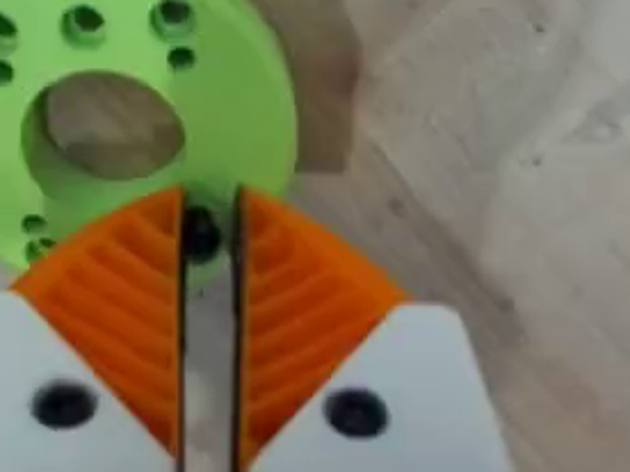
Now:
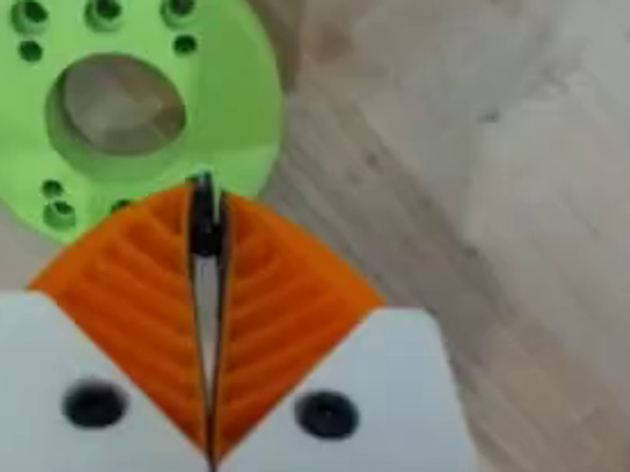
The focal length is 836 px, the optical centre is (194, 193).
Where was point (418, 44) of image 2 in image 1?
[452, 79]
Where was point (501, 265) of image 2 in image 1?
[536, 320]
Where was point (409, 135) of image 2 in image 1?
[438, 179]
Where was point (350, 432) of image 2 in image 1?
on the gripper
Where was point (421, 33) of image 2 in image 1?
[455, 67]
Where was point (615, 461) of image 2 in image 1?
out of view
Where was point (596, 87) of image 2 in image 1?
out of view
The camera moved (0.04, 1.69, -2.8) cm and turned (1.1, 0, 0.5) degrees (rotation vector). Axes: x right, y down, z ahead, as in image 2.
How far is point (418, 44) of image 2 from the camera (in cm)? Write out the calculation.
In image 1: (452, 79)
Lens distortion: small
Corrected for the turn = (452, 79) rotated by (-1.1, 0, -0.5) degrees = (450, 93)
Shift in y = 93 − 44 = 49 px
Pixels from centre = 93 − 193 = -100 px
Depth = (focal length × move down − pixels from centre × move ahead) / shift = (836 × 1.69 − (-100) × (-2.8)) / 49 = (1412.84 − 280) / 49 = 1132.84 / 49 = 23.1 cm
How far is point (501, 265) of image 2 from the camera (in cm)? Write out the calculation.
In image 1: (536, 320)
Lens distortion: small
Corrected for the turn = (536, 320) rotated by (-1.1, 0, -0.5) degrees = (538, 333)
Shift in y = 333 − 265 = 68 px
Pixels from centre = 333 − 193 = 140 px
Depth = (focal length × move down − pixels from centre × move ahead) / shift = (836 × 1.69 − 140 × (-2.8)) / 68 = (1412.84 − (-392)) / 68 = 1804.84 / 68 = 26.5 cm
